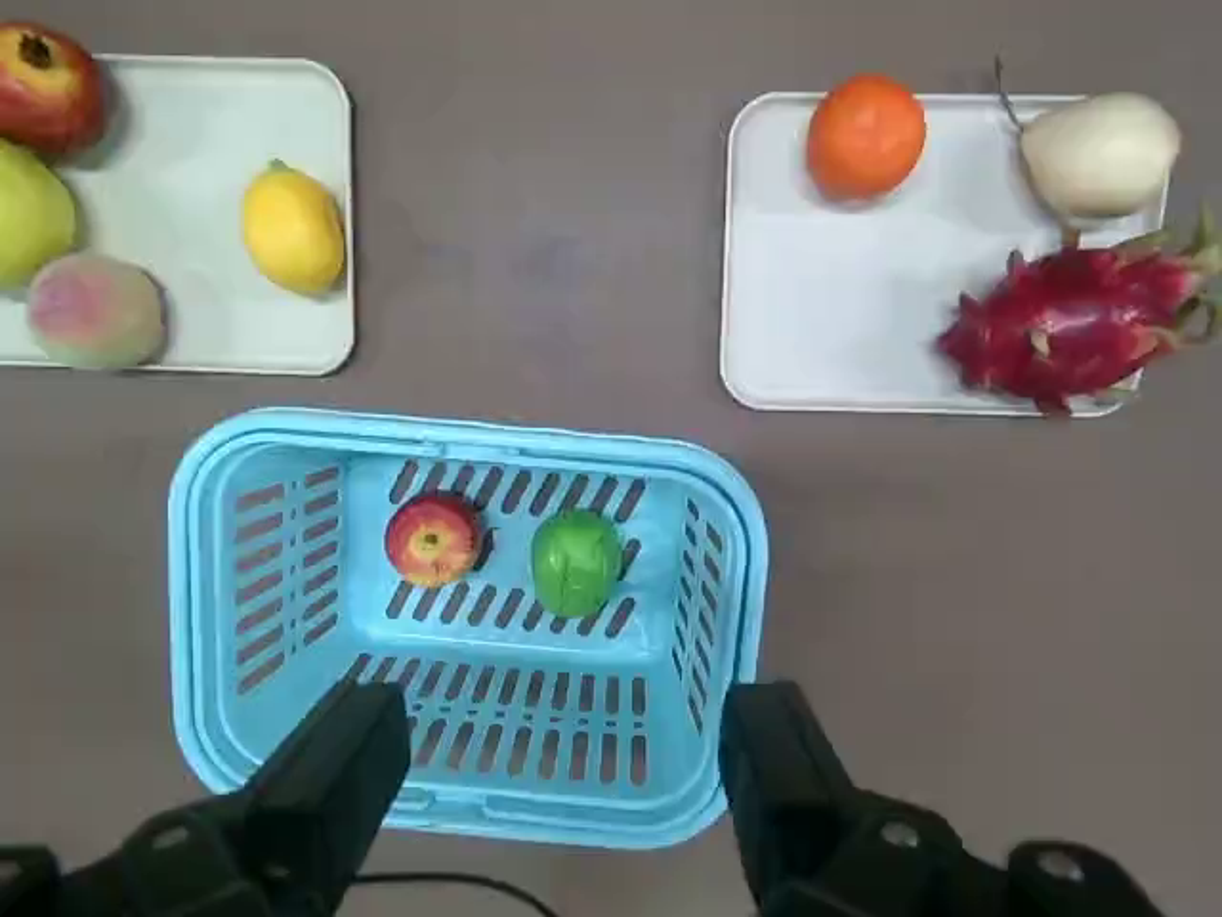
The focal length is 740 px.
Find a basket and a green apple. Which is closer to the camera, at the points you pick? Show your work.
Basket: at (468, 810), depth ≈ 42.6 cm
Green apple: at (575, 564), depth ≈ 50.0 cm
Comparison: 42.6 < 50.0
Closer: basket
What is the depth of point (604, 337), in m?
0.55
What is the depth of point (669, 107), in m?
0.52
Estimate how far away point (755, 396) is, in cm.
54.9
